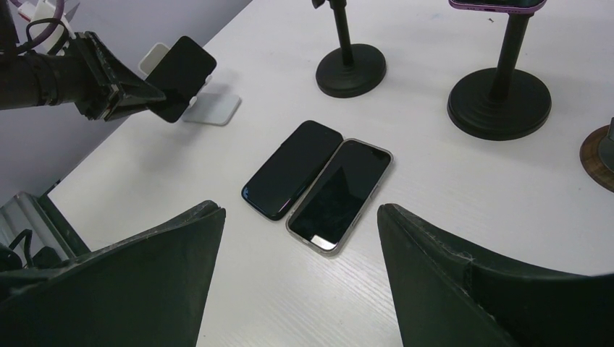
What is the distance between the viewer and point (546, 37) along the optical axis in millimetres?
427

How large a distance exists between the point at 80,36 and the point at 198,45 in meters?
0.171

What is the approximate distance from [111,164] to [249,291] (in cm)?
38.5

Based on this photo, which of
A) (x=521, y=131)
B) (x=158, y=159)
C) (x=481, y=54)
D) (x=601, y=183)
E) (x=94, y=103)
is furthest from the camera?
(x=158, y=159)

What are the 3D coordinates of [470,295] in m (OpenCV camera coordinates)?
(0.037, 0.027, 0.069)

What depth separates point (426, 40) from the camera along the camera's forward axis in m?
0.495

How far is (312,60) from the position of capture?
0.552 metres

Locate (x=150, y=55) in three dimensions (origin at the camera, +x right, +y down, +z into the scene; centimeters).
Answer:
(-23.9, -18.1, 48.1)

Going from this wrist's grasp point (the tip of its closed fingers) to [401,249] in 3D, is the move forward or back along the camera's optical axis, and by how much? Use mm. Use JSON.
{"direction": "back", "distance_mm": 35}

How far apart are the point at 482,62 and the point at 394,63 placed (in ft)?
0.399

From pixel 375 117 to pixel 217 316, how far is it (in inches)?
12.73

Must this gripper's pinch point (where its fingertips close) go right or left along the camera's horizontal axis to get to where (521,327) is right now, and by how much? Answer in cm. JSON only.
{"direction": "right", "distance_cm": 4.2}

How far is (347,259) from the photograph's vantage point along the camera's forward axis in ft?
1.124

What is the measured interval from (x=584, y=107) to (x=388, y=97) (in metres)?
0.226

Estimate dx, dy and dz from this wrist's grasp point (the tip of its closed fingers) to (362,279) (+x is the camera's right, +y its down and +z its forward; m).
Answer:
(0.063, 0.094, 0.177)

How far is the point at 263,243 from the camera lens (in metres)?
0.385

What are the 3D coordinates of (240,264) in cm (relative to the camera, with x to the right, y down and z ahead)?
(-7.7, 11.3, 37.7)

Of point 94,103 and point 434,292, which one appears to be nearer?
point 434,292

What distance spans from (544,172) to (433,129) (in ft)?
0.419

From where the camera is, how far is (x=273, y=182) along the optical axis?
1.369 ft

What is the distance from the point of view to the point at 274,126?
19.23 inches

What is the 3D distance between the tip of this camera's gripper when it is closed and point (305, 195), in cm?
25.1

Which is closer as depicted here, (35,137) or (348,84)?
(348,84)

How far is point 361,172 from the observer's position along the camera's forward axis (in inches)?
15.22

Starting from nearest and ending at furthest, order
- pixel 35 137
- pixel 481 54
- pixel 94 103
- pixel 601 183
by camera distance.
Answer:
pixel 601 183 < pixel 94 103 < pixel 481 54 < pixel 35 137

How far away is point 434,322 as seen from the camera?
0.286 ft

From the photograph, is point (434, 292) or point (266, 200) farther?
point (266, 200)
